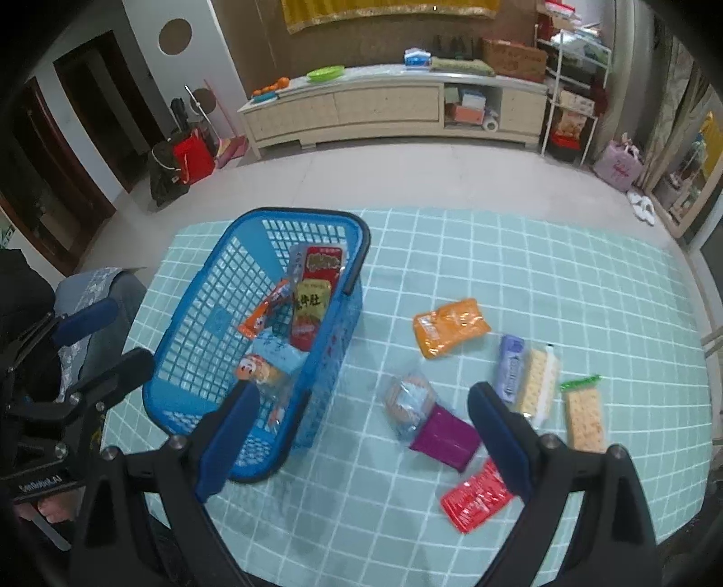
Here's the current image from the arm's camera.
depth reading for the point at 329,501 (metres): 0.244
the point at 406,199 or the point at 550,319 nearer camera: point at 550,319
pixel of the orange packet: 450,325
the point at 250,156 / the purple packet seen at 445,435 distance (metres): 1.893
